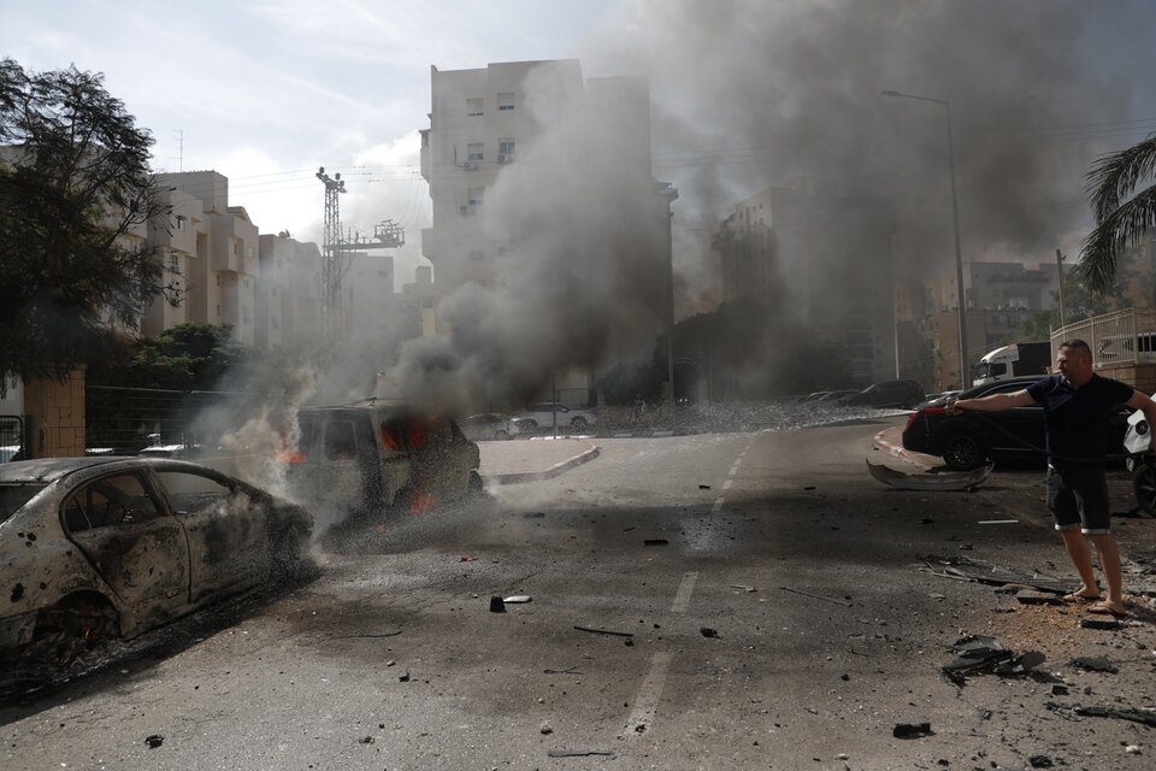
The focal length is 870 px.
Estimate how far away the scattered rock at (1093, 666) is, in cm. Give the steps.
Edge pixels: (1068, 664), (1117, 667)
Actual size ~ 23.2 cm
Apparent size = sqrt((1117 - 1068)**2 + (667 - 664)**2) = 49 px
Depth = focal length * actual size / apparent size = 870 * 23.2 / 49 = 411.9 cm
